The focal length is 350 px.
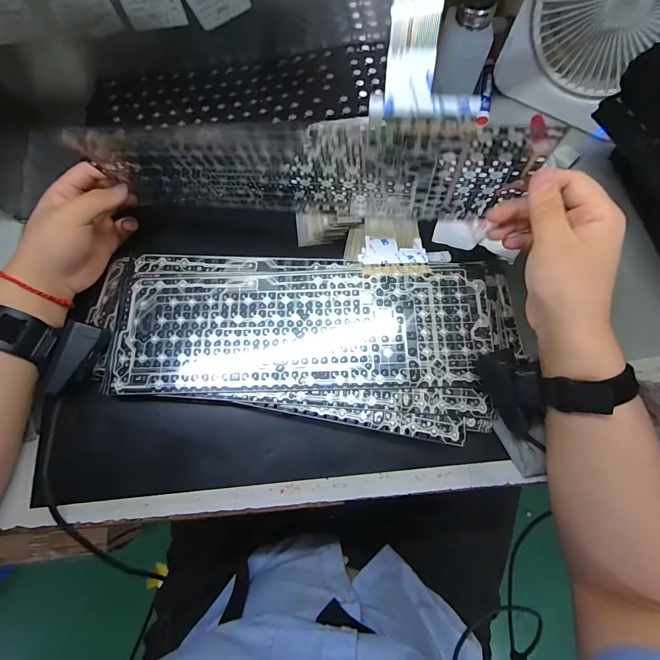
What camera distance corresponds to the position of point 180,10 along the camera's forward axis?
0.381 metres

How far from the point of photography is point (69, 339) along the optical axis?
12.73 inches

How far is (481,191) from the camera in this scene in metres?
0.281

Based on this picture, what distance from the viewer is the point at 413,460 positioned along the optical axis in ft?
1.048

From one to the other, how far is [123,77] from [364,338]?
44.3 cm

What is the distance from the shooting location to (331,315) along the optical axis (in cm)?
34.6

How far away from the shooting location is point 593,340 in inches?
9.82

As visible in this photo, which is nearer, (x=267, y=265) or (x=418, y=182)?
(x=418, y=182)

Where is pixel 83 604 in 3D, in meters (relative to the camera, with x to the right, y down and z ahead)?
(-0.396, 0.440, 0.556)

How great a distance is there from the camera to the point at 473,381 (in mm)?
329

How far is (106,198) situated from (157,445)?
24.2cm

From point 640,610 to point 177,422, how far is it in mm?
409

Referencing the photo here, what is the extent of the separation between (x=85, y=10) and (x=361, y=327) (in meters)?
0.441

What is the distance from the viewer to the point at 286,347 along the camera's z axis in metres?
0.339

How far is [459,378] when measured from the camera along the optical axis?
0.329m

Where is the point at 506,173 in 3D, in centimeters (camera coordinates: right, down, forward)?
(13.1, -11.6, 25.8)

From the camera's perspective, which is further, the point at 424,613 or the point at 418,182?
the point at 424,613

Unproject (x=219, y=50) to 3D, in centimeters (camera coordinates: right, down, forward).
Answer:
(-13.8, -34.8, 43.2)

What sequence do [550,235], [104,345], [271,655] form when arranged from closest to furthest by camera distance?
[550,235] < [271,655] < [104,345]

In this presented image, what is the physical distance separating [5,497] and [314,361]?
30.4cm

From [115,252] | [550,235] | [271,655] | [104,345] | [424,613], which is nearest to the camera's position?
[550,235]

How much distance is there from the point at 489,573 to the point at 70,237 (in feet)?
2.230

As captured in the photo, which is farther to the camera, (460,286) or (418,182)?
(460,286)
